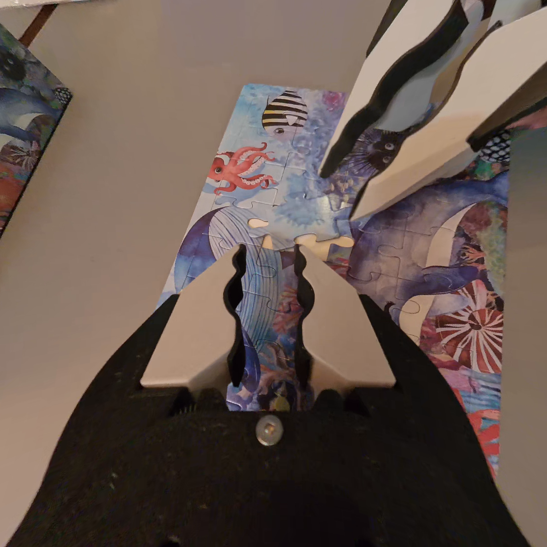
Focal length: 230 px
[request] distance camera the puzzle box seen at (20, 133)
(in inches) Round it. Digits only.
[reply] 8
[request] What distance separates pixel (14, 422) from the camera in inches? Round it. Digits only.
[reply] 6
[request] distance the puzzle box seen at (20, 133) and the sea-animal jigsaw seen at (245, 168)
(in inches) Round it. Digits only.
[reply] 8
